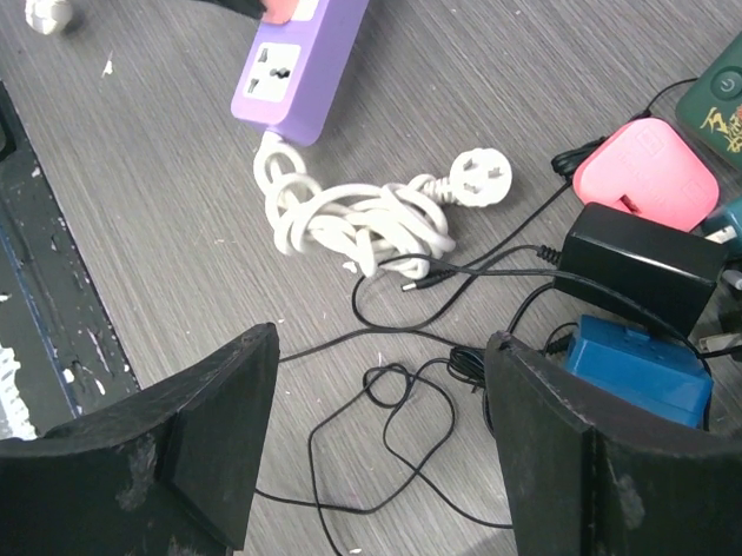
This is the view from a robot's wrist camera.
In image coordinates where y increases downward, which object has the smaller y value: the blue socket block near (x=647, y=370) or the black adapter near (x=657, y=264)? The black adapter
As seen from the camera, a string stretched from the gripper to the black adapter would run in which direction, left or right? Right
Which way, right or left, should the black adapter be pushed, as seen from the camera, to bring it to the middle of the picture? Left
